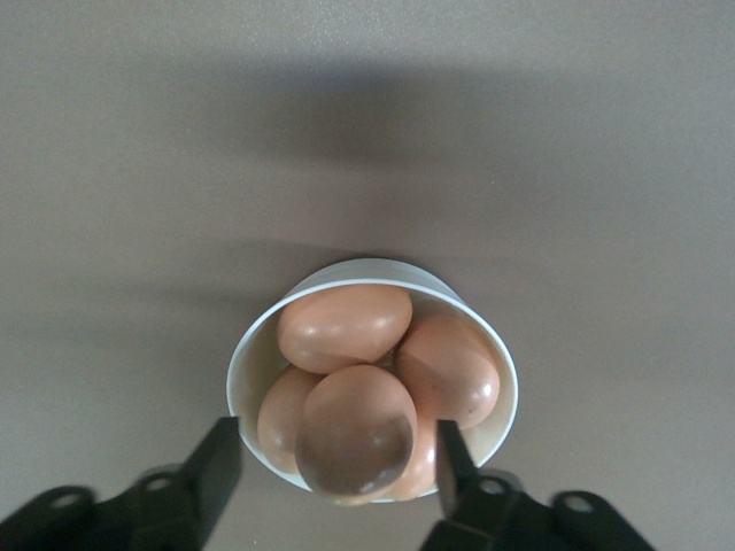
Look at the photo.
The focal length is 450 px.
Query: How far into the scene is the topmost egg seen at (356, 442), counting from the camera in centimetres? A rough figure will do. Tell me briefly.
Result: Approximately 15 cm.
